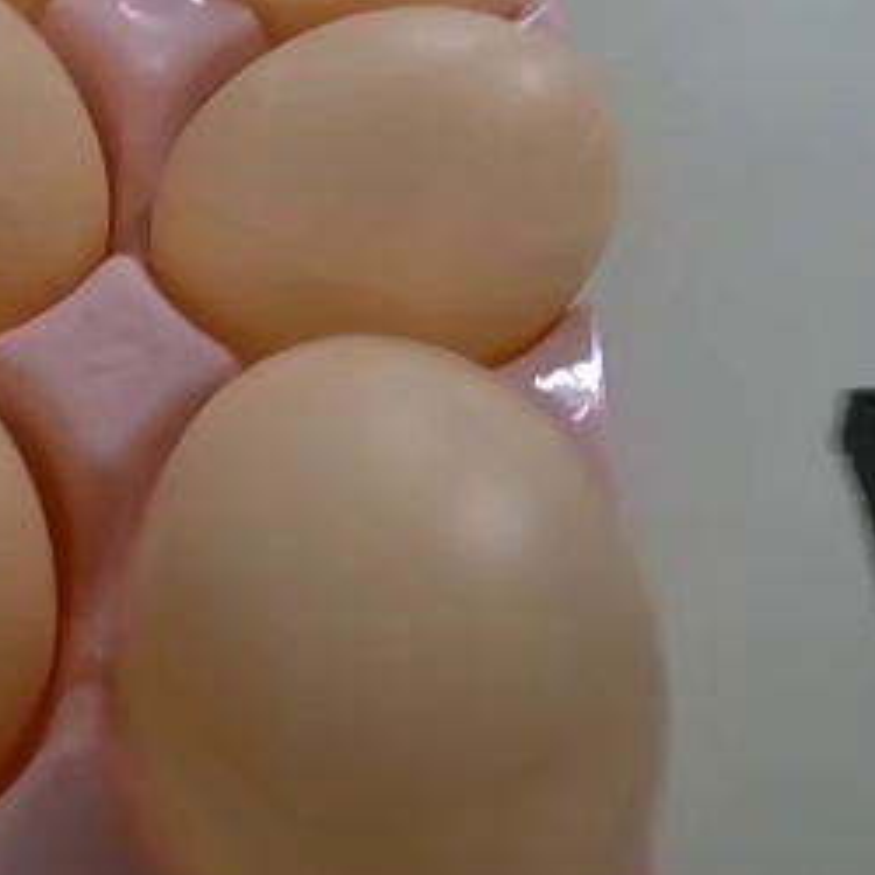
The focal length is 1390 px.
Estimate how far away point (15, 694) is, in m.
0.104
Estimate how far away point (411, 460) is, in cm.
9.7
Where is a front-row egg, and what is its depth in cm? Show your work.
Position in the image: (404, 176)
Edges: (163, 179), (618, 186)
Apparent size = sqrt((618 - 163)^2 + (186 - 179)^2) = 455 px
Real size: about 4.4 cm
Distance = focal length * real size / apparent size = 1390 * 4.4 / 455 = 13.4 cm
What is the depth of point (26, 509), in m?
0.109
